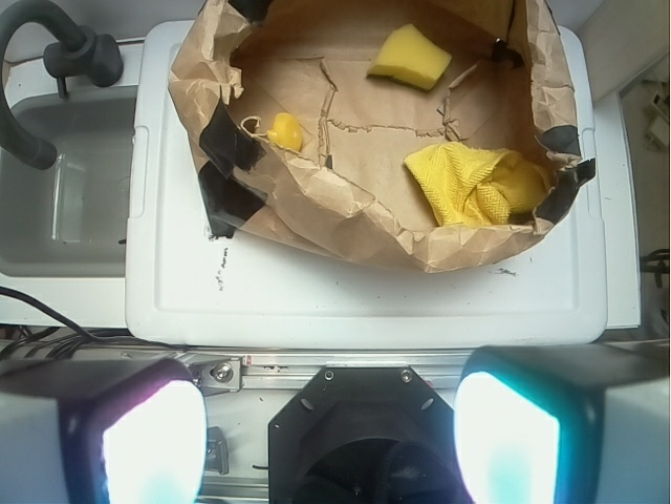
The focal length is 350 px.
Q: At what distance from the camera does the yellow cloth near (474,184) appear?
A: The camera is 26.3 centimeters from the yellow cloth near (474,184).
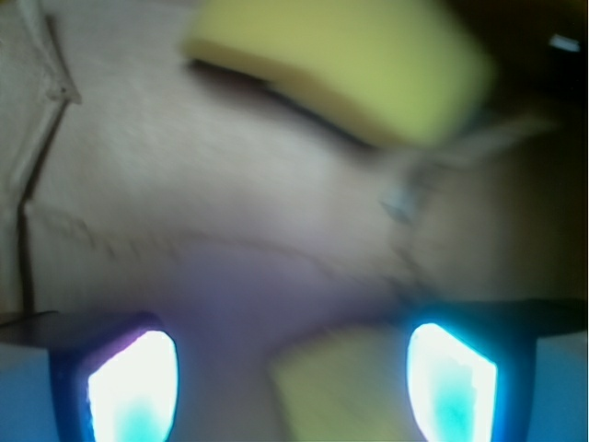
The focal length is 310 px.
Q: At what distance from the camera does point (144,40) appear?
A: The camera is 8.5 centimeters from point (144,40).
